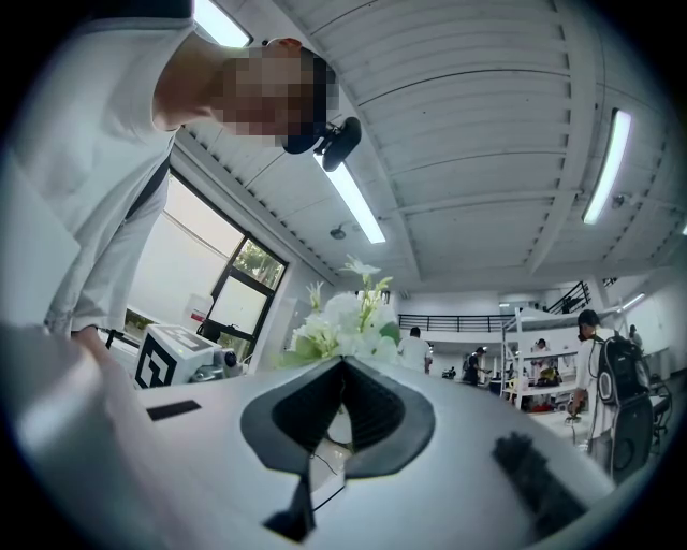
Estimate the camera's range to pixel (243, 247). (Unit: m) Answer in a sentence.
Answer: The camera sees pixel (243, 247) at a depth of 2.423 m.
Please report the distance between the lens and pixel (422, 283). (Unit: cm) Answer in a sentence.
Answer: Measured from the camera, pixel (422, 283) is 279.3 cm away.
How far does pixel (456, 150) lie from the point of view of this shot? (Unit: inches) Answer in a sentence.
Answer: The depth of pixel (456, 150) is 42.3 in.
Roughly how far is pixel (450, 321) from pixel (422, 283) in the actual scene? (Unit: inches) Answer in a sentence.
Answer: distance from pixel (450, 321) to pixel (422, 283) is roughly 129.5 in
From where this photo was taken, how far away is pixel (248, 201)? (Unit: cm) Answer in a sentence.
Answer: In camera coordinates, pixel (248, 201) has a depth of 210.0 cm.
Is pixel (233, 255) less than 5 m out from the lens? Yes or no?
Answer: yes
